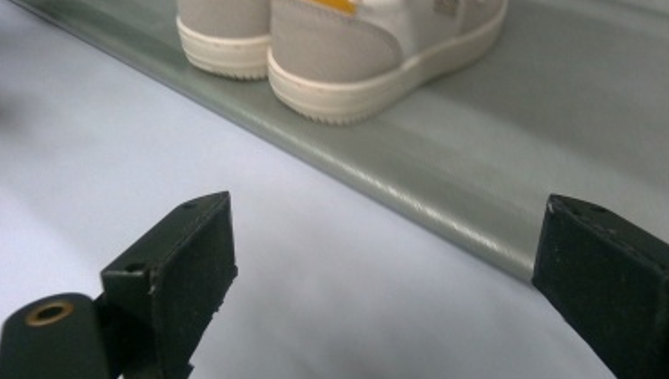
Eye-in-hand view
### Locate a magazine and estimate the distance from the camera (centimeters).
not in view

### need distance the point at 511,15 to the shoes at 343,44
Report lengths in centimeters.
16.4 cm

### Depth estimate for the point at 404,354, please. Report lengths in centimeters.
12.1 cm

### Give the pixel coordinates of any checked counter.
no checked counter in view

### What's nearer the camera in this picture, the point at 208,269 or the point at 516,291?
the point at 208,269

